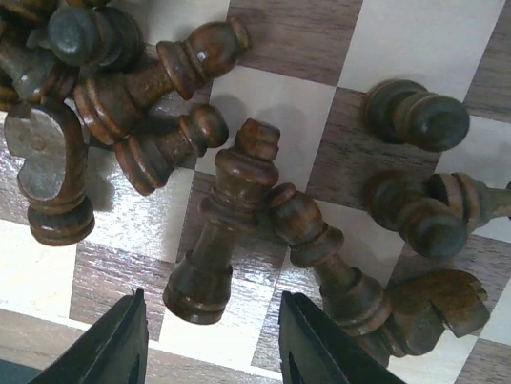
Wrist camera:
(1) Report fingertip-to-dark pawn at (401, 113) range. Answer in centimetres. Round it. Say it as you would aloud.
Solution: Six centimetres.
